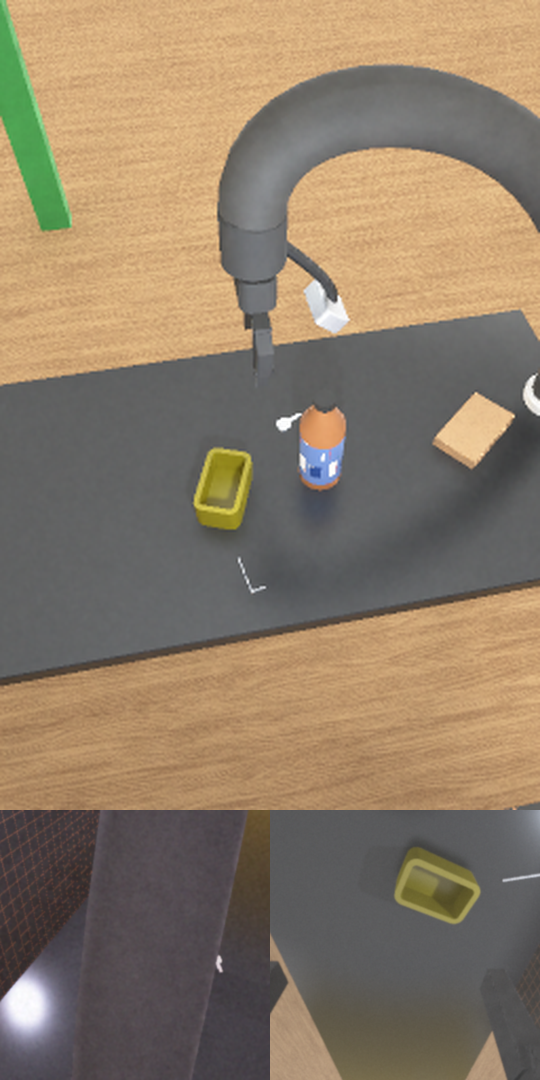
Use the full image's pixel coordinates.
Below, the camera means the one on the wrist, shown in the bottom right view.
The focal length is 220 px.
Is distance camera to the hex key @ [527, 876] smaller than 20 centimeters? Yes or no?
no
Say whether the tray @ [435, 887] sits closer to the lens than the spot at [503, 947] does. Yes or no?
yes
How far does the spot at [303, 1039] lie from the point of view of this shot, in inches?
91.0 inches
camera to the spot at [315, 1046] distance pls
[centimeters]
239.8 centimeters
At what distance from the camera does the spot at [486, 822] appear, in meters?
0.285 meters
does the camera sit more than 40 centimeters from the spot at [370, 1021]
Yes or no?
yes
